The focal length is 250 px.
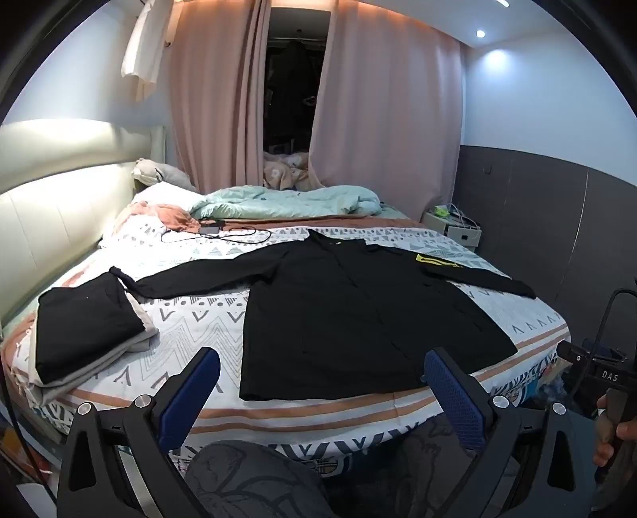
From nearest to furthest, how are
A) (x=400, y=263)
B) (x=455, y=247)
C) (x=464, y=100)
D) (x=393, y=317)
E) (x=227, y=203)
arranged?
(x=393, y=317), (x=400, y=263), (x=455, y=247), (x=227, y=203), (x=464, y=100)

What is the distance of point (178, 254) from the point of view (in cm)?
79.8

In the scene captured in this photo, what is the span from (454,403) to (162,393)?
0.111 m

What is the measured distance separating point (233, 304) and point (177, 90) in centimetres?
195.3

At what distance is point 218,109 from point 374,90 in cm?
125.4

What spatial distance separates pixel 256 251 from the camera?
0.834m

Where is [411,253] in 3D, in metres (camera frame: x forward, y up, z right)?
(0.945, 0.094, 0.372)

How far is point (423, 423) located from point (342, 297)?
0.350 m

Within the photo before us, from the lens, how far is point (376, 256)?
2.911 feet

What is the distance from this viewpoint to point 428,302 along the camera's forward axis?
0.594m

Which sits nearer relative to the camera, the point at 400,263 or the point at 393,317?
the point at 393,317

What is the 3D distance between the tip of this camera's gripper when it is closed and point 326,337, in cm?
33.0

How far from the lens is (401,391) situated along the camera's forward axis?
1.175 feet

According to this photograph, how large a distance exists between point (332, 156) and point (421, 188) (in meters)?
0.810

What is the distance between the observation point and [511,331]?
0.490m

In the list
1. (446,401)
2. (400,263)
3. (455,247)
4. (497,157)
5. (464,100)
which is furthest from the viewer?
(464,100)

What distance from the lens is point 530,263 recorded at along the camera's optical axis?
1314mm

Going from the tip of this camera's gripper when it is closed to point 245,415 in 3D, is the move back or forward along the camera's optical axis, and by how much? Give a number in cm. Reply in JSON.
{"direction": "forward", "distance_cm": 16.7}

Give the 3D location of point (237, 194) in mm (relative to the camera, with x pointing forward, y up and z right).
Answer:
(1516, 552, -557)

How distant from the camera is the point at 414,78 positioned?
148.0cm

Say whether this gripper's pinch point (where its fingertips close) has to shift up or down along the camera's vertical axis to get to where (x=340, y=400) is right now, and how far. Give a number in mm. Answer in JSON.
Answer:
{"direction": "down", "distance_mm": 154}

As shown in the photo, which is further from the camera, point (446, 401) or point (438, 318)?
point (438, 318)

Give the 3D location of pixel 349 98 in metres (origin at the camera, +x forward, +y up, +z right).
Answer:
(1.531, 1.390, 0.228)

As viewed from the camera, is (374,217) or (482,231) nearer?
(374,217)

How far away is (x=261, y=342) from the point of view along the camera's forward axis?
414 mm

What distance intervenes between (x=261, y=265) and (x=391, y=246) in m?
0.593

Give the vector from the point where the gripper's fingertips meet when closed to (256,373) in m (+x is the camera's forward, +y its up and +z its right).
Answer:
(0.215, -0.114, -0.098)
